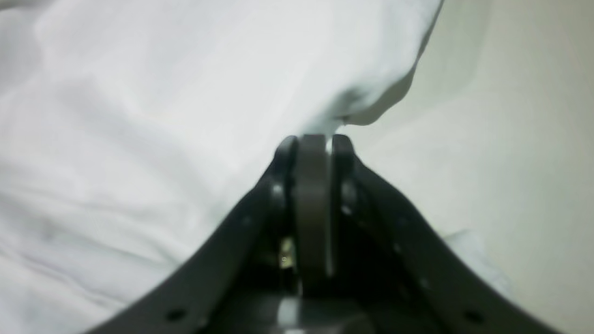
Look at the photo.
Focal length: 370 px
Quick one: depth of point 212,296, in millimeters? approximately 63 millimeters
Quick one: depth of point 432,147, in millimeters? approximately 117 millimeters
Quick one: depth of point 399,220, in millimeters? approximately 80 millimeters
